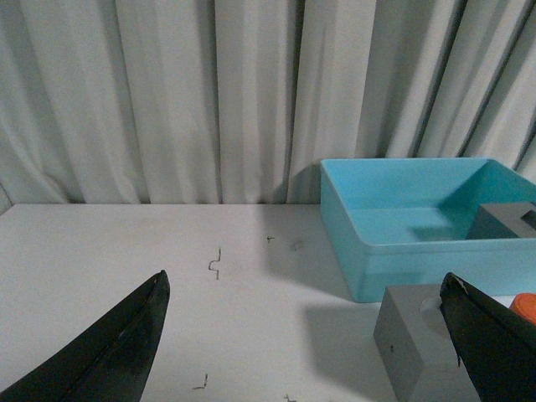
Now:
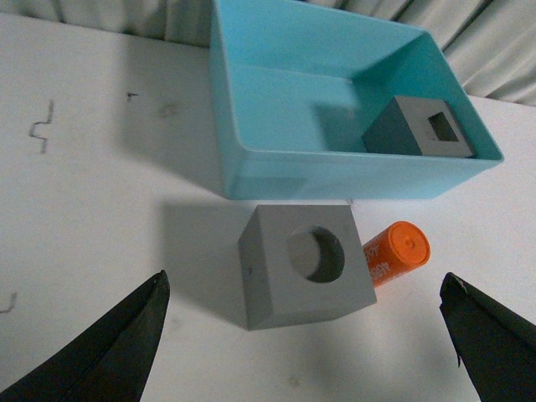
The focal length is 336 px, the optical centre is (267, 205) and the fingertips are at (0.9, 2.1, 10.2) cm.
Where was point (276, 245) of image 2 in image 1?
[411, 312]
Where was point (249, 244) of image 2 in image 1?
[384, 326]
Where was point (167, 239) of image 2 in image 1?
[313, 335]
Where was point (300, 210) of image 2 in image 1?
[424, 288]
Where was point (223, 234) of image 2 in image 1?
[358, 329]
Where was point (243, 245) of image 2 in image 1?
[378, 334]
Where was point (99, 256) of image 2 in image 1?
[262, 346]
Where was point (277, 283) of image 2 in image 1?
[420, 340]
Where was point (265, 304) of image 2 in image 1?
[413, 362]
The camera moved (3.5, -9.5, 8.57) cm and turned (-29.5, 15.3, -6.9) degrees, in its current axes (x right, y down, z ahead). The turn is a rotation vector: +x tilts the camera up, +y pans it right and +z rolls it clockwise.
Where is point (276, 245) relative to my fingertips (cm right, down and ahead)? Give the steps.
Same point in image 1: (411, 312)
Lens distortion: small
Corrected for the turn = (411, 312) rotated by (29.5, -15.3, 6.9) degrees = (307, 143)
Parallax in y = 143 - 245 = -102 px
Pixels from centre = 143 - 205 = -62 px
Depth = (focal length * move down - pixels from centre * move ahead) / parallax = (336 * (-9.5) - (-62) * 8.57) / (-102) = (-3192 - (-531.34)) / (-102) = -2660.66 / (-102) = 26.1 cm
Right of the camera = (x - centre x) * depth / focal length = (276 - 267) * 26.1 / 336 = 0.7 cm
Down from the camera = (y - centre y) * depth / focal length = (245 - 205) * 26.1 / 336 = 3.1 cm
Offset = (right, down, depth) - fingertips = (0.7, 3.1, 26.1) - (0.9, 2.1, 10.2) = (-0.2, 1.0, 15.9) cm
Between the fingers? no
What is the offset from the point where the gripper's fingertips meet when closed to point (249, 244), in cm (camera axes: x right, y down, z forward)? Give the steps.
Same point in image 1: (384, 326)
Lens distortion: small
Corrected for the turn = (384, 326) rotated by (29.5, -15.3, 6.9) degrees = (281, 152)
Parallax in y = 152 - 244 = -92 px
Pixels from centre = 152 - 205 = -53 px
Depth = (focal length * move down - pixels from centre * move ahead) / parallax = (336 * (-9.5) - (-53) * 8.57) / (-92) = (-3192 - (-454.21)) / (-92) = -2737.79 / (-92) = 29.8 cm
Right of the camera = (x - centre x) * depth / focal length = (249 - 267) * 29.8 / 336 = -1.6 cm
Down from the camera = (y - centre y) * depth / focal length = (244 - 205) * 29.8 / 336 = 3.5 cm
Offset = (right, down, depth) - fingertips = (-1.6, 3.5, 29.8) - (0.9, 2.1, 10.2) = (-2.5, 1.4, 19.6) cm
Between the fingers? no
